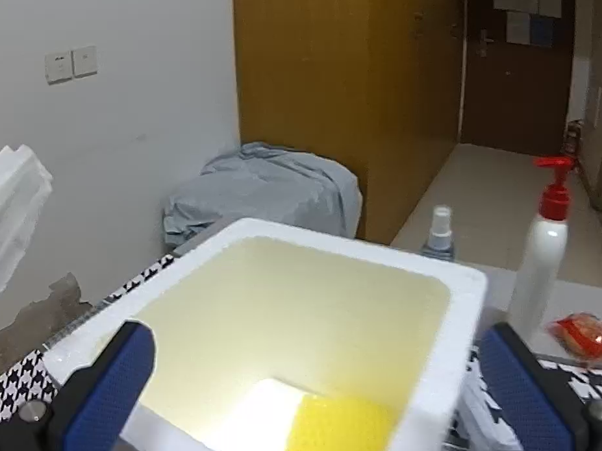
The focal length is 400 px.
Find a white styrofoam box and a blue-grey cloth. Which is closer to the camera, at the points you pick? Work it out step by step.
White styrofoam box: at (320, 313), depth ~ 26.3 cm
Blue-grey cloth: at (258, 182), depth ~ 141.3 cm
Depths: 26.3 < 141.3
Closer: white styrofoam box
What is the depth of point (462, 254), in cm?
193.5
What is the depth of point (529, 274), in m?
0.31
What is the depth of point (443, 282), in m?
0.21
